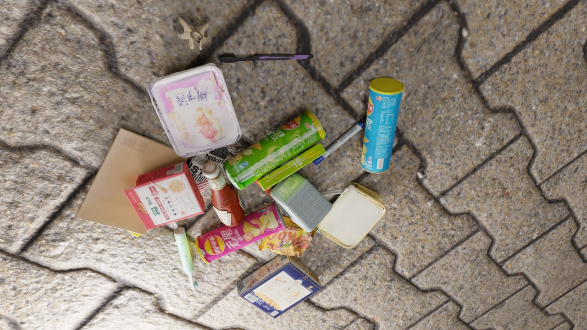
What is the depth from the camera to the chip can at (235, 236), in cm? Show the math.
Edge pixels: (198, 251), (280, 214)
Real size parallel to the image plane ≈ 22.0 cm
Size in the image = √((280 - 198)² + (251 - 214)²) = 90 px
Focal length ≈ 420 px
Depth = focal length · real size / size in the image = 420 · 22.0 / 90 = 102.7 cm
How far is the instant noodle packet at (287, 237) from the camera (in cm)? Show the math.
Edge pixels: (265, 237), (302, 254)
Real size parallel to the image plane ≈ 10.7 cm
Size in the image = √((302 - 265)² + (254 - 237)²) = 41 px
Depth = focal length · real size / size in the image = 420 · 10.7 / 41 = 109.6 cm
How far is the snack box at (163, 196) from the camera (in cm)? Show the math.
Edge pixels: (132, 206), (197, 185)
Real size parallel to the image plane ≈ 14.1 cm
Size in the image = √((197 - 132)² + (206 - 185)²) = 68 px
Depth = focal length · real size / size in the image = 420 · 14.1 / 68 = 87.1 cm
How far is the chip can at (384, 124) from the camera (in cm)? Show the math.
Edge pixels: (387, 77), (376, 173)
Real size parallel to the image plane ≈ 21.5 cm
Size in the image = √((387 - 376)² + (173 - 77)²) = 97 px
Depth = focal length · real size / size in the image = 420 · 21.5 / 97 = 93.1 cm
